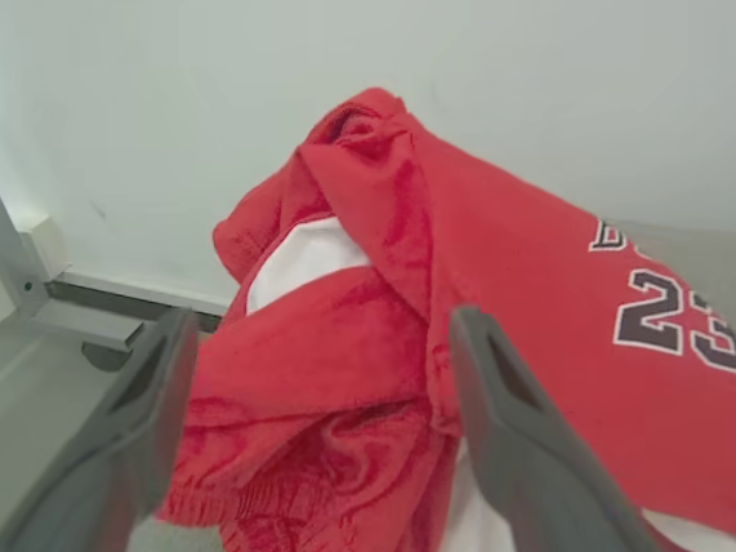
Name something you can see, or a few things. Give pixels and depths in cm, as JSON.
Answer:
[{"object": "red garment", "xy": [547, 283], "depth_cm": 17.6}]

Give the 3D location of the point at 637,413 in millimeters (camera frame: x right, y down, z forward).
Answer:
(65, 33, 152)

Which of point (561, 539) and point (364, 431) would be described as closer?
point (561, 539)

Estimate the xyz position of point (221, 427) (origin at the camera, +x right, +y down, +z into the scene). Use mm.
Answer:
(-40, 42, 166)

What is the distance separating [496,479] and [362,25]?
533mm

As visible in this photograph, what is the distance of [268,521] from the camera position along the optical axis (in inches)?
6.90

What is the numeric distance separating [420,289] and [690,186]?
0.450m

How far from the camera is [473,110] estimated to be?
56.4 cm

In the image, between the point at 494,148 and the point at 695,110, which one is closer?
the point at 695,110

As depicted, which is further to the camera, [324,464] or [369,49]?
[369,49]

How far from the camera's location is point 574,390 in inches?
6.16

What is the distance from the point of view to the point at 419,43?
0.550 m

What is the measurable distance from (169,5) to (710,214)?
0.529 m

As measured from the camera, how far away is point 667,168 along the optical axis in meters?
0.539

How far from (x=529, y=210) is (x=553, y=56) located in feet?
1.248

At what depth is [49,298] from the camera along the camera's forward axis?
0.837 metres

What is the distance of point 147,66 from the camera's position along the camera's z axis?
2.100 feet

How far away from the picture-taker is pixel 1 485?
0.694 metres
